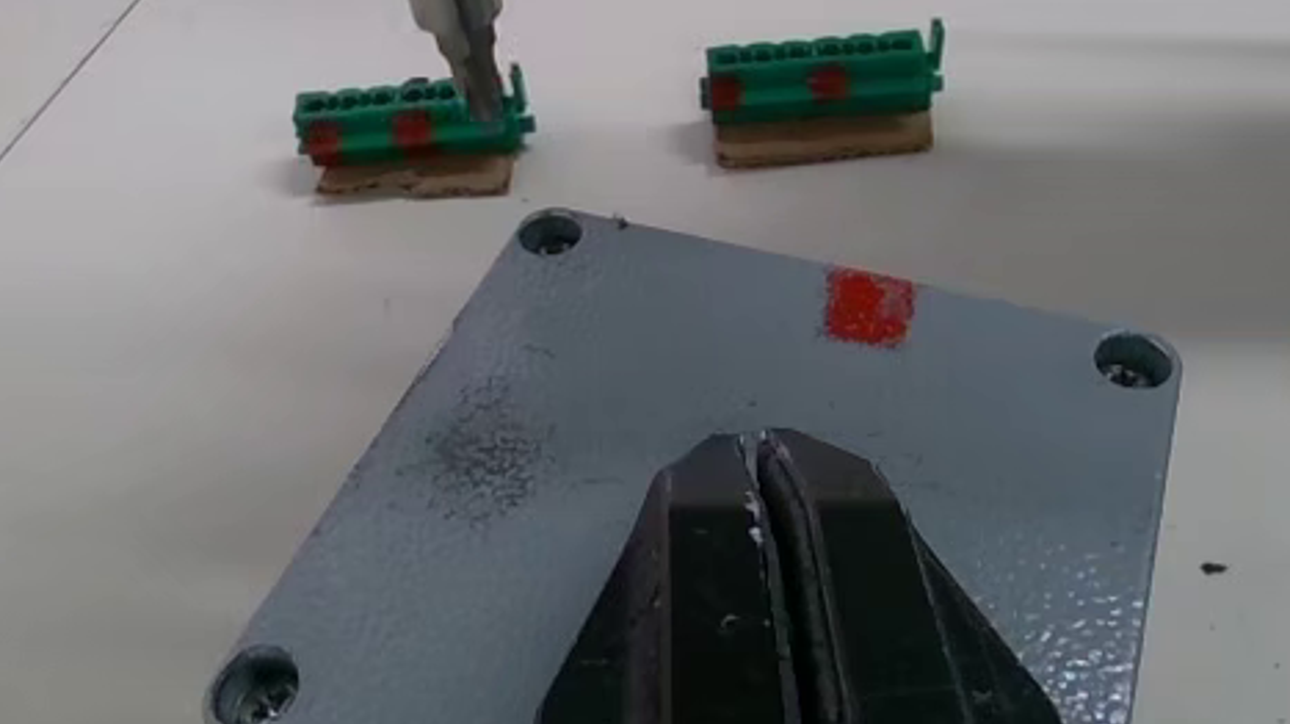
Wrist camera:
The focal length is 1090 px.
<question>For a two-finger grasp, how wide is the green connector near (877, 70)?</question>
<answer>about 1.5 cm</answer>
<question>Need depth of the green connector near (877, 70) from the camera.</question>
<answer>about 21.6 cm</answer>
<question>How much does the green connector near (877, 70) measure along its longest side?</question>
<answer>about 4.7 cm</answer>
